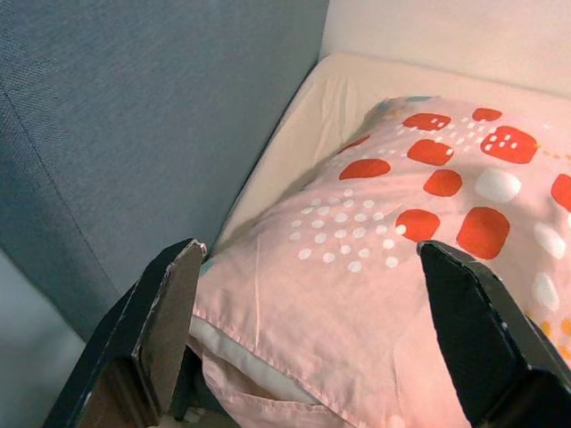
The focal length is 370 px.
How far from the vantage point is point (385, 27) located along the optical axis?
0.882 metres

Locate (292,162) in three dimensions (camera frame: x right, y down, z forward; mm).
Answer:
(8, -92, 672)

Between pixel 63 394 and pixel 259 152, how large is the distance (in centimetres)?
54.7

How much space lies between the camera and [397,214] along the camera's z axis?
40.6 centimetres

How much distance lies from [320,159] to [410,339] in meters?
0.466

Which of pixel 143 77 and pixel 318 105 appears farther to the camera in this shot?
pixel 318 105

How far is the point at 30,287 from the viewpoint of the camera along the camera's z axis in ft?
0.991

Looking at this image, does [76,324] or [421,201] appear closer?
[76,324]

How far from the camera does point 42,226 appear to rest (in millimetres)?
226

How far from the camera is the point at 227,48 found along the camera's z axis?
0.338 metres

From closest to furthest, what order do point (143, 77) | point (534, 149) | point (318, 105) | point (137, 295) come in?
point (137, 295)
point (143, 77)
point (534, 149)
point (318, 105)

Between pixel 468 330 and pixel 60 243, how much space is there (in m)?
0.247

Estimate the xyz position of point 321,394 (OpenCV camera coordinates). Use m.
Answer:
(0.029, 0.158, 0.313)

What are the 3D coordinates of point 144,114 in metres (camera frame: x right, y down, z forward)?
(-0.097, -0.066, 0.244)

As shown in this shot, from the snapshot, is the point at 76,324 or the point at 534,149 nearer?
the point at 76,324

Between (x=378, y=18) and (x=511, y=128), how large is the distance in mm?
501

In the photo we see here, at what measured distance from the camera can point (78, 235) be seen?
0.769 ft

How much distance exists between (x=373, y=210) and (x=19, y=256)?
33.1 centimetres

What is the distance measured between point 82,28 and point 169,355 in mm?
173

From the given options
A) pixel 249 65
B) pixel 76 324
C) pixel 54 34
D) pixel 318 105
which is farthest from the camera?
pixel 318 105

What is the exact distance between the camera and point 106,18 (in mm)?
189

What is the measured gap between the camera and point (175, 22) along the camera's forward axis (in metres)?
0.246

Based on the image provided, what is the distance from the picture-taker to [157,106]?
0.839 ft
